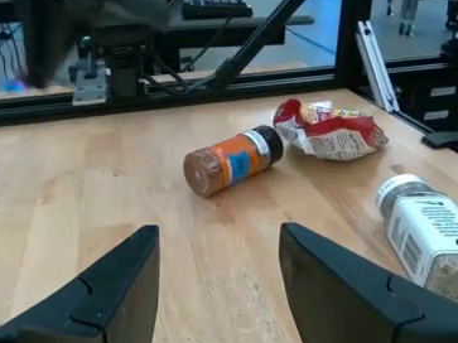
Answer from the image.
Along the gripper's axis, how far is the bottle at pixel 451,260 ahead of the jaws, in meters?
Roughly 0.126 meters.
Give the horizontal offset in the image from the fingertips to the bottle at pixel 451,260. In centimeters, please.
Right: 16.2 centimeters.
